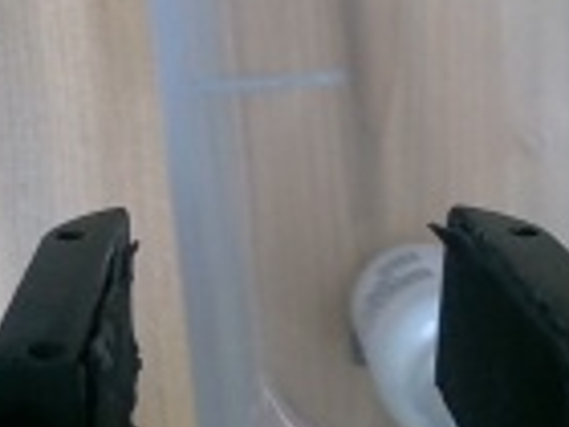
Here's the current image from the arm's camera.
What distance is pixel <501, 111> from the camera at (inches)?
8.4 inches.
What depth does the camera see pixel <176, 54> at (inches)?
8.1 inches.
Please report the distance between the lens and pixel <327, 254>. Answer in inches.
8.5 inches.
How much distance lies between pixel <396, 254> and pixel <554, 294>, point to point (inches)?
5.2 inches.
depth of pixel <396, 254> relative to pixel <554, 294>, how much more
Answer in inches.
5.2 inches.
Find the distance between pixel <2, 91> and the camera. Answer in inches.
8.1 inches.
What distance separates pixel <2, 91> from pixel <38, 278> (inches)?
5.3 inches.
